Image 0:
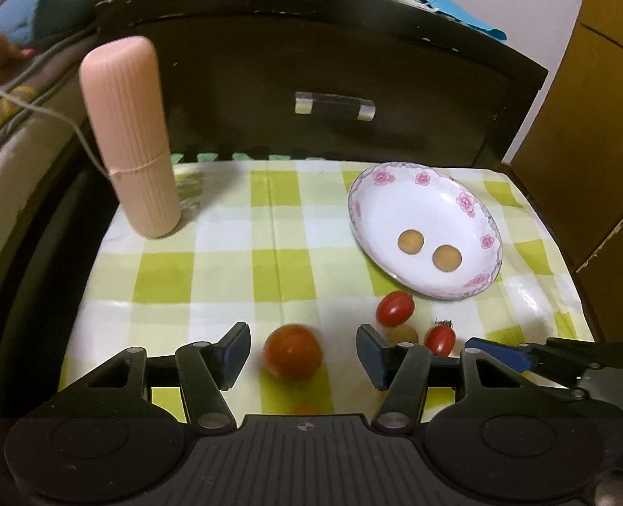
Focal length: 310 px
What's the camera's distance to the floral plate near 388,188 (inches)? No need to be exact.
14
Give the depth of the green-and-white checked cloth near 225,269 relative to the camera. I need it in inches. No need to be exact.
11
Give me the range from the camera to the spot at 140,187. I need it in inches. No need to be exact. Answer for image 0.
9
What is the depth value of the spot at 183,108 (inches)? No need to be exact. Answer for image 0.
12
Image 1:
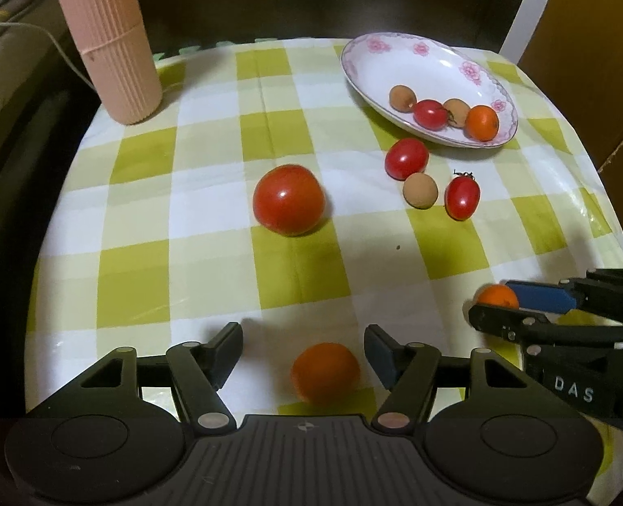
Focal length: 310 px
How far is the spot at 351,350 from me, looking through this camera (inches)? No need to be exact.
7
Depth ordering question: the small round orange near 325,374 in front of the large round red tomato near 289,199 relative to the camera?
Yes
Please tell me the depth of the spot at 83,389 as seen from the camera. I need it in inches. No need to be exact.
2
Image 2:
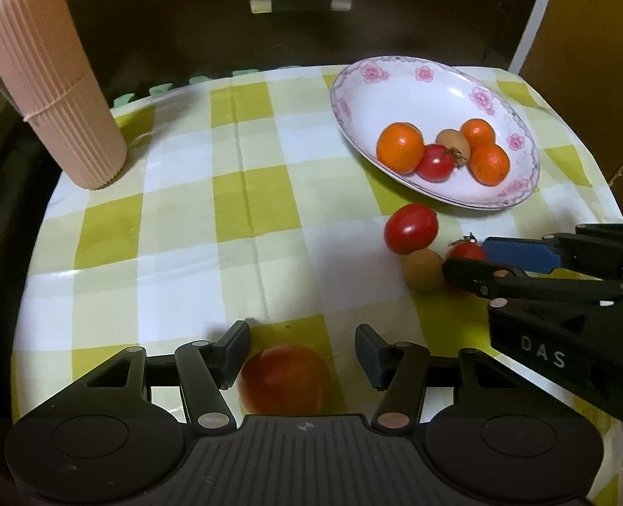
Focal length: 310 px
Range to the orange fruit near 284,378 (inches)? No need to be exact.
5
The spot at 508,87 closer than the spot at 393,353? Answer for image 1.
No
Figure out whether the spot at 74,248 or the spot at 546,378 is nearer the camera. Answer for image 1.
spot at 546,378
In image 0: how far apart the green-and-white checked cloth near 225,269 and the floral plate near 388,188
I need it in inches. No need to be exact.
8
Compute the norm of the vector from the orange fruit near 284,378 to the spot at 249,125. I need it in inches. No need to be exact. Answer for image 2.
8
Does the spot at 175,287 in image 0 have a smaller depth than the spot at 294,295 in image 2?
No
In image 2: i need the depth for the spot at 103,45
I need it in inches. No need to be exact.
8
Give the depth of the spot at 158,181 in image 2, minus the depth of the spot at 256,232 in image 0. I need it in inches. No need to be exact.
-4
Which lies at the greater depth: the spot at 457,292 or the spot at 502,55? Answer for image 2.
spot at 502,55
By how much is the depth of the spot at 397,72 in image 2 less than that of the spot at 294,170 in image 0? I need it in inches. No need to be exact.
4
